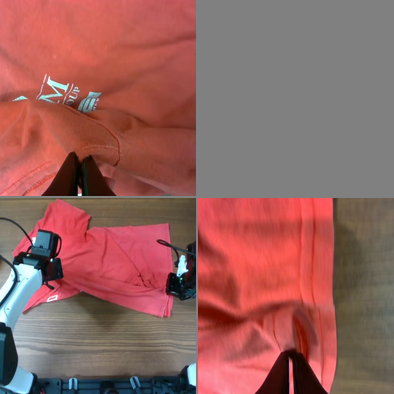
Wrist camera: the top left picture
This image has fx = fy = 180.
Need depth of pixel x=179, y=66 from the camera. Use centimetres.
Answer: roughly 18.5 cm
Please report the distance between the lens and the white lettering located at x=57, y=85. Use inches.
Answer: roughly 7.1 in
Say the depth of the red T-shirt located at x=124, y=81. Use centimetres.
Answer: roughly 18.4 cm
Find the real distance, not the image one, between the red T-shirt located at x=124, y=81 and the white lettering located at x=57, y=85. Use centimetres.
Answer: roughly 6.8 cm
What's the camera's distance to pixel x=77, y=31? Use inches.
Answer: roughly 7.1 in
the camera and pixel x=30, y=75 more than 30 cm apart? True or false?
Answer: false
